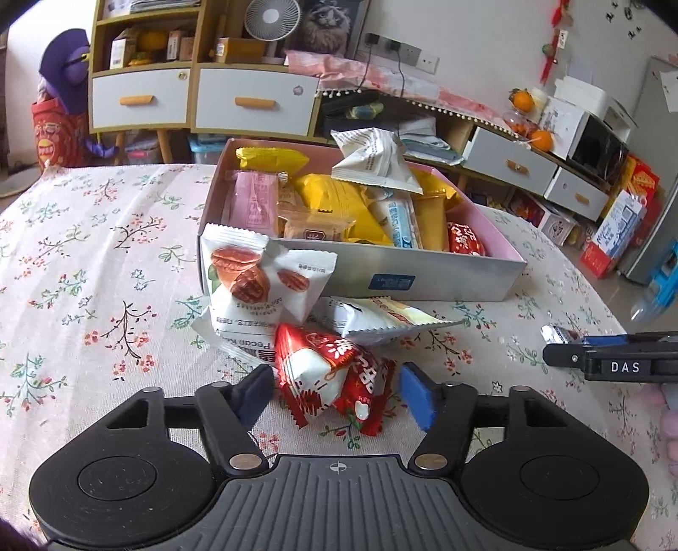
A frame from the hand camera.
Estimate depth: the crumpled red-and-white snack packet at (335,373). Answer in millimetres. 129 millimetres.
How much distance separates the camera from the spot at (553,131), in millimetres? 1048 millimetres.
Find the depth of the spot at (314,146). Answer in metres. 0.325 metres.
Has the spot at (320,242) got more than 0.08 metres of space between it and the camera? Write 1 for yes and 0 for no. 1
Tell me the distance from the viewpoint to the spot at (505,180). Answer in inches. 42.7 inches.
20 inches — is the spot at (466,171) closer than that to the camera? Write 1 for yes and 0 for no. 0
